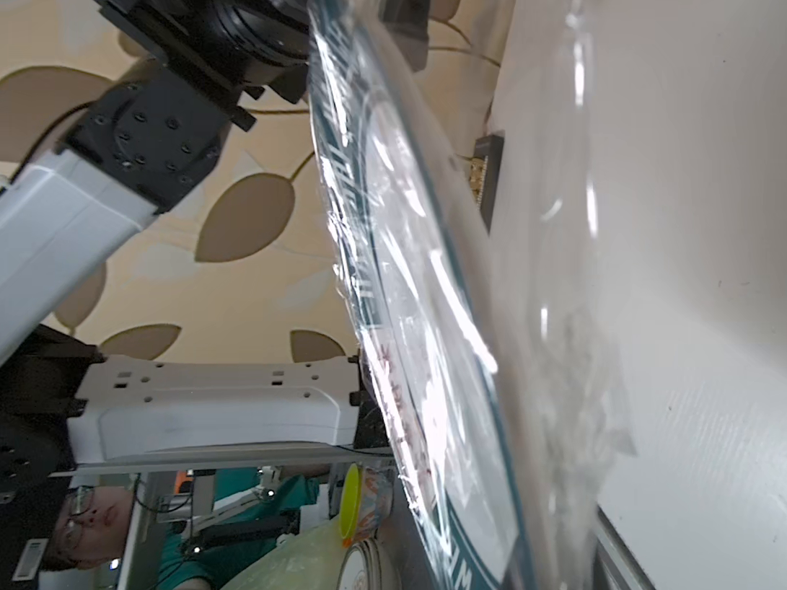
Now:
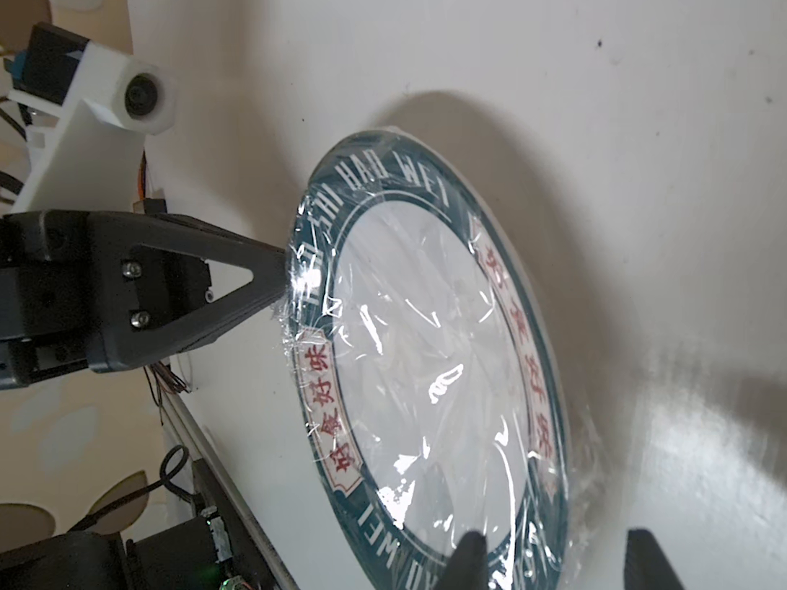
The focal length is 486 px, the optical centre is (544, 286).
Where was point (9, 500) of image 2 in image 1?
[328, 339]
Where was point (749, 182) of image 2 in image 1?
out of view
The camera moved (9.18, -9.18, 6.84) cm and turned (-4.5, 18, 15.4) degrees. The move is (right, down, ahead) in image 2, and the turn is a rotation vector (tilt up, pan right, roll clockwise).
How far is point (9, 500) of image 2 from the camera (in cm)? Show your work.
In image 1: (328, 339)
Lens distortion: small, but non-square pixels can throw off triangulation
Depth by eye ≈ 56.8 cm
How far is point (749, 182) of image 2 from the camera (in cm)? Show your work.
In image 1: out of view, so can't triangulate
Depth by eye ≈ 9.6 cm
